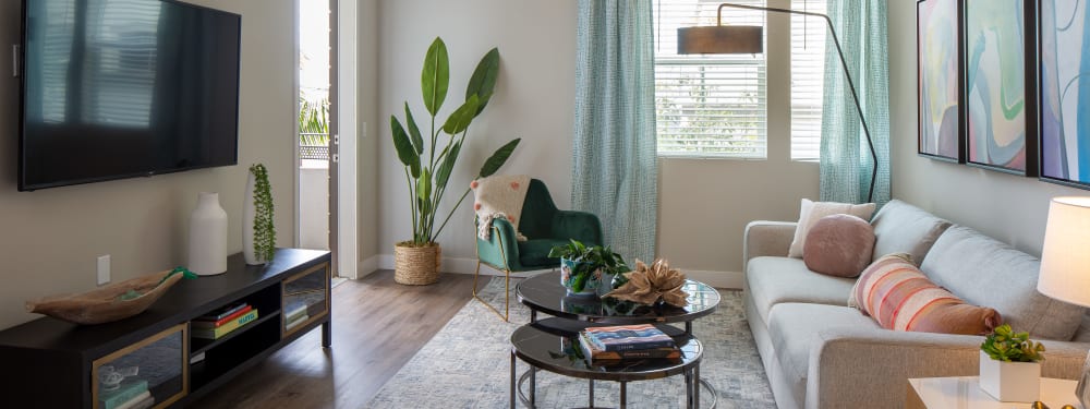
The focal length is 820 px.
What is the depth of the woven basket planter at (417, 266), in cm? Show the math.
Edge pixels: (394, 263), (441, 263)
Physical span ≈ 31.8 cm
Apparent span = 441 - 394 = 47 px
Distance from the camera = focal length × physical span / apparent span = 820 × 31.8 / 47 = 554.8 cm
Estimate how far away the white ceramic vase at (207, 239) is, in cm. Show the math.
Edge pixels: (209, 192), (206, 275)
Physical span ≈ 34.9 cm
Apparent span = √((209 - 206)² + (275 - 192)²) = 83 px
Distance from the camera = focal length × physical span / apparent span = 820 × 34.9 / 83 = 344.8 cm
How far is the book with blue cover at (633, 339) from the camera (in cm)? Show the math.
Edge pixels: (584, 340), (668, 335)
Physical span ≈ 27.3 cm
Apparent span = √((668 - 584)² + (340 - 335)²) = 84 px
Distance from the camera = focal length × physical span / apparent span = 820 × 27.3 / 84 = 266.5 cm
